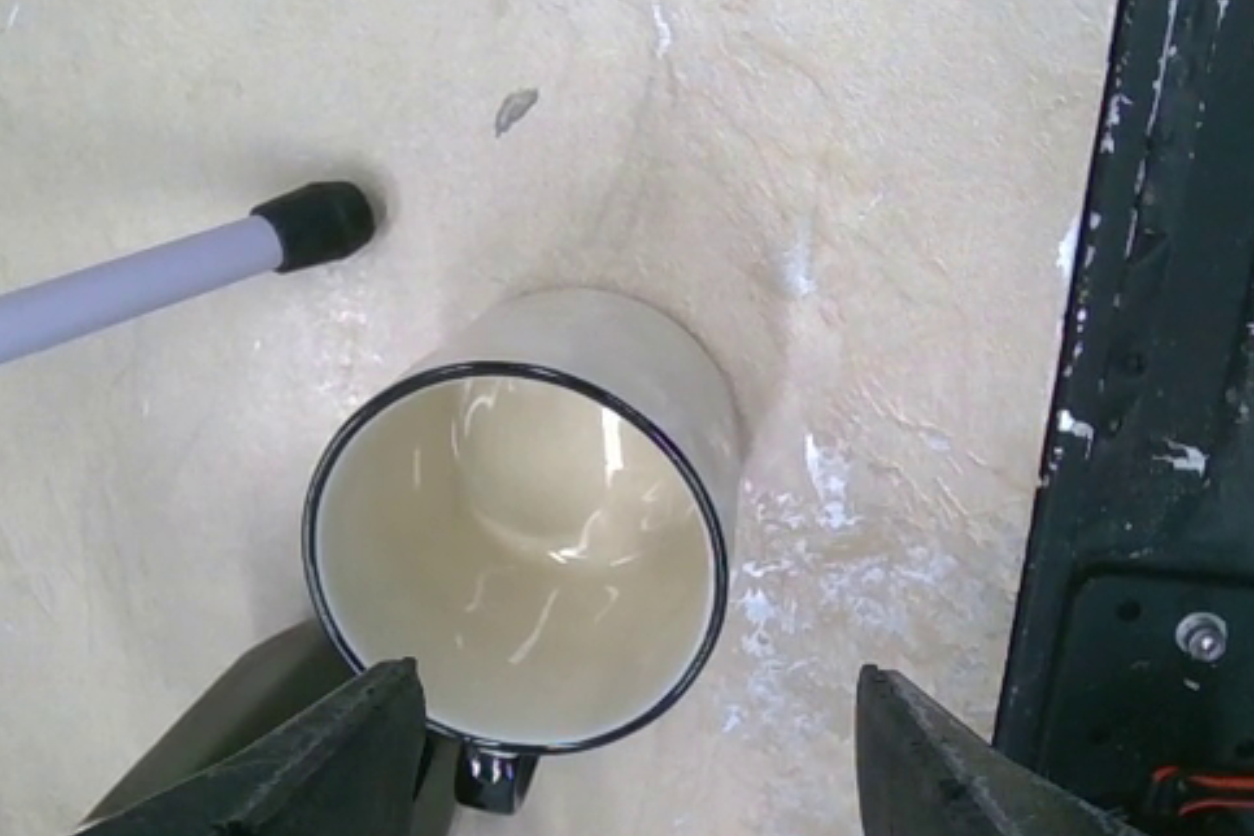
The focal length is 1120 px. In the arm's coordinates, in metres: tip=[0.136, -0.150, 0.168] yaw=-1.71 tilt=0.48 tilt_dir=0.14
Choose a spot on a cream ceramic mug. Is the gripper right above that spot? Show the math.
Cream ceramic mug: at (523, 494)
Going straight down, the gripper lands at: (710, 485)
Gap right in the image ≈ -0.063 m
Gap up in the image ≈ -0.037 m
Image right, in the arm's axes = (cos(yaw), sin(yaw)) = (cos(-1.71), sin(-1.71)) = (-0.139, -0.990)
Image up, in the arm's axes = (-sin(yaw), cos(yaw)) = (0.990, -0.139)
Move = gap right × image right + gap up × image up = -0.063 × (-0.139, -0.990) + (-0.037) × (0.990, -0.139) = (-0.028, 0.068) m
New position = tip + move = (0.136, -0.150) + (-0.028, 0.068) = (0.108, -0.082) m
Distance to move = √((-0.028)² + 0.068²) = 0.074 m
Lined up (within 0.02 m)? 0.074 ≥ 0.02, so no
